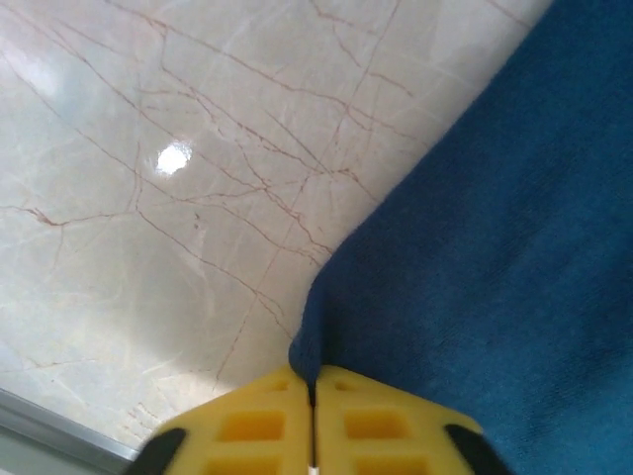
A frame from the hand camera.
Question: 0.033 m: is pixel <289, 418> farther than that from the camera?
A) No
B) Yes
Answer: B

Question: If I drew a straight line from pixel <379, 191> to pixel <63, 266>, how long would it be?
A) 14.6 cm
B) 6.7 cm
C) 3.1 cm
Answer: B

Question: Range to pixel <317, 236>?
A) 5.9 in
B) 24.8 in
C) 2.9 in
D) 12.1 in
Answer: C

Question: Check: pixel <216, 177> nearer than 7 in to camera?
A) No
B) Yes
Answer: B

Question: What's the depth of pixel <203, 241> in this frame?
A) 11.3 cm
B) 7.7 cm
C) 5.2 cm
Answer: B

